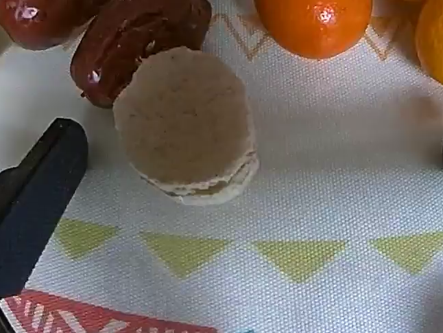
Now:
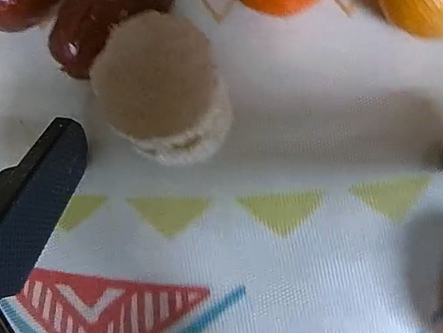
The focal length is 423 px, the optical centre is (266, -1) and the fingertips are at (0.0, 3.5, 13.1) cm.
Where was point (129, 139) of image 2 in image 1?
[149, 180]
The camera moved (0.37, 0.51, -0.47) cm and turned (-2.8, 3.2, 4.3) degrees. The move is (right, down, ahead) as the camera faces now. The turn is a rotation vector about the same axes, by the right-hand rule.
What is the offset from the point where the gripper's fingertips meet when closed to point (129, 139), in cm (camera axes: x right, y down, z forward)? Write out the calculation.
In image 1: (149, 180)
Lens distortion: too large to triangulate
Depth by eye ≈ 8.6 cm
Right of the camera ≈ -3.0 cm
Down from the camera ≈ 3.1 cm
From the fingertips = (right, down, depth) - fingertips = (-3.0, 3.1, 8.6) - (0.0, 3.5, 13.1) = (-3.0, -0.4, -4.5) cm
Between the fingers? maybe
